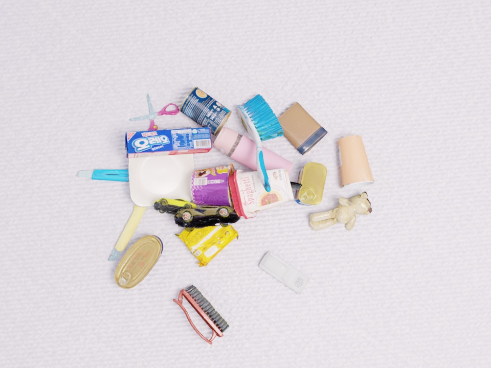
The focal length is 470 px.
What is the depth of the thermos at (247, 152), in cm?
116.6
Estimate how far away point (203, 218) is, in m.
1.09
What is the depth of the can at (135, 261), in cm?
115.6
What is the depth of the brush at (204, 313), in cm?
113.6
